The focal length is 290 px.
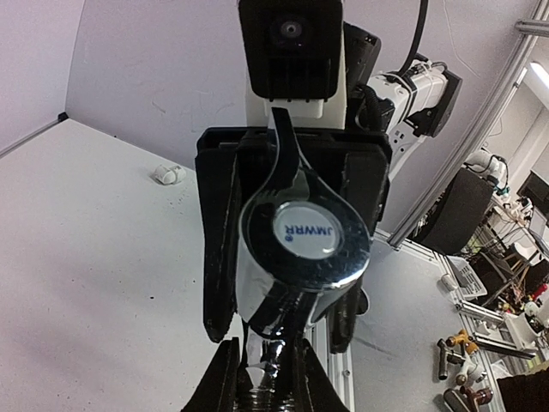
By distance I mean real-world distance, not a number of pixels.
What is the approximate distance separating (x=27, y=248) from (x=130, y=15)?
22.26 inches

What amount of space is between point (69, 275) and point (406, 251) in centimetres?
86.4

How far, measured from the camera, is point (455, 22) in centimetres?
48.7

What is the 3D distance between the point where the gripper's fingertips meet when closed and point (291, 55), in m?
0.11

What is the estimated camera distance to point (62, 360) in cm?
26.6

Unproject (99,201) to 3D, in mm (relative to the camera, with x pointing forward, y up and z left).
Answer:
(503, -1, 327)

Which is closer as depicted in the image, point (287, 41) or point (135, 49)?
point (287, 41)

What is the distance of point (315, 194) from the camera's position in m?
0.08

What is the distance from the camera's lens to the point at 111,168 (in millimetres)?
591

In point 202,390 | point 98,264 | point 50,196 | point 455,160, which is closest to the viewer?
point 202,390

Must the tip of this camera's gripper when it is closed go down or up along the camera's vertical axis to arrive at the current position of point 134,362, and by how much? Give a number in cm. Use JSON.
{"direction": "down", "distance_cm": 15.8}

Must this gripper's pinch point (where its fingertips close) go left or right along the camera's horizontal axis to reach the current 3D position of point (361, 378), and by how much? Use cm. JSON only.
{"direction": "right", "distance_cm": 15.9}

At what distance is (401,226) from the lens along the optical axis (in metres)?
0.79

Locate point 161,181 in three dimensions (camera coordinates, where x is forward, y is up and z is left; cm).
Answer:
(62.4, 4.3, 23.6)

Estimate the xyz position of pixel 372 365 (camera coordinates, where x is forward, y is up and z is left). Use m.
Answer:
(0.446, -0.295, -0.189)

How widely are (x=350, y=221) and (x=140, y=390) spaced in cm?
36.2

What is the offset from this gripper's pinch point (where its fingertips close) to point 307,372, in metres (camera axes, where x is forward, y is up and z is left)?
(-0.024, 0.005, -0.010)

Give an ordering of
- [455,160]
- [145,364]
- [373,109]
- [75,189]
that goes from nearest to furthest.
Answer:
[373,109] < [145,364] < [75,189] < [455,160]

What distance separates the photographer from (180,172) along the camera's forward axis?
0.64 meters

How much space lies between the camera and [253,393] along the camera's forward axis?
0.235 feet

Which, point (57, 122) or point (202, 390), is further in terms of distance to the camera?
point (57, 122)

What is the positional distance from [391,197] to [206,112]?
1.755 feet

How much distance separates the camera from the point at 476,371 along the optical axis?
465mm

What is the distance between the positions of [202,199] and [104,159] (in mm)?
608

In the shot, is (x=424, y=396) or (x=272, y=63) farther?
(x=424, y=396)

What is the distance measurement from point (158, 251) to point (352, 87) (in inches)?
16.37

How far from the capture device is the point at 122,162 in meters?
0.62
